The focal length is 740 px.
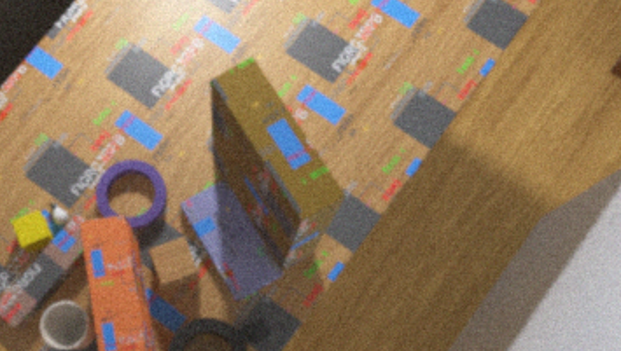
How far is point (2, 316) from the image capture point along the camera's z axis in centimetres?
100.6

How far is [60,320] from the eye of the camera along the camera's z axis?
1009 mm

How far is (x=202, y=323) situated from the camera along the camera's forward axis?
1.028 metres

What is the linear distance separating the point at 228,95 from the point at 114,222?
0.779 ft

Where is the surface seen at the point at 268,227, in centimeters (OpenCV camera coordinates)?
(-5.8, 7.3, 102.9)

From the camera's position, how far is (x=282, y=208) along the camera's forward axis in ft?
2.922

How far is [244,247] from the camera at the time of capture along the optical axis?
1.097 m

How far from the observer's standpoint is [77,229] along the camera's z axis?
3.476ft

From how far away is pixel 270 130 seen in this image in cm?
86.6

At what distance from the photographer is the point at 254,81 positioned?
883 mm

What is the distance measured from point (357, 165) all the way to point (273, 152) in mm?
343

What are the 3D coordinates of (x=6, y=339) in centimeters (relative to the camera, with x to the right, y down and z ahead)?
(-45.1, 24.3, 103.2)

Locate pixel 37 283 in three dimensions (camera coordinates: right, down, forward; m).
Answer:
(-0.397, 0.156, 1.027)

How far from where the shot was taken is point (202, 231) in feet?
3.599
